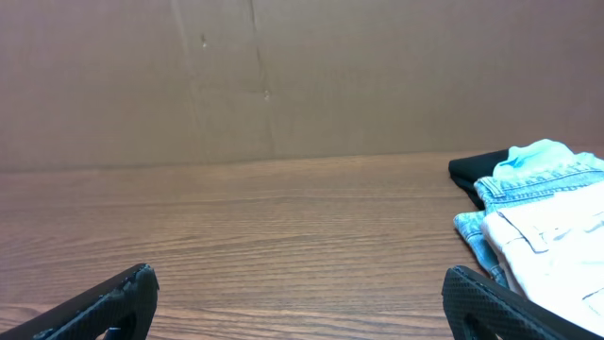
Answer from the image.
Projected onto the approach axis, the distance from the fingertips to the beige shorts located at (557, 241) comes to 17cm.
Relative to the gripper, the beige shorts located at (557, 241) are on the right.
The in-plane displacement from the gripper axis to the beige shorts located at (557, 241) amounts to 25cm right and 12cm down.
